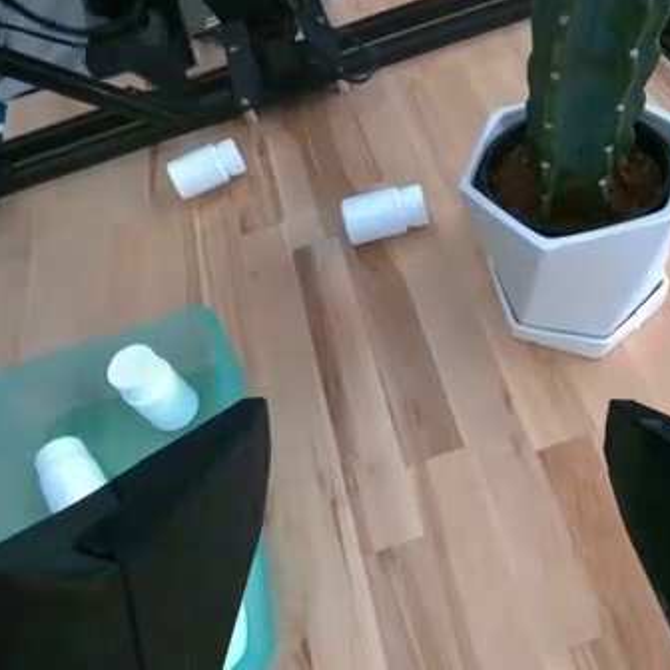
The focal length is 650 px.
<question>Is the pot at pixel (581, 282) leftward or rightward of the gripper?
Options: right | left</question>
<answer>right</answer>
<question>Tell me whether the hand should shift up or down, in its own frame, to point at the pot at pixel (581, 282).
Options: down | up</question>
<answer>down</answer>
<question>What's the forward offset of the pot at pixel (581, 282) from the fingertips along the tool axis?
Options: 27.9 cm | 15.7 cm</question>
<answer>27.9 cm</answer>
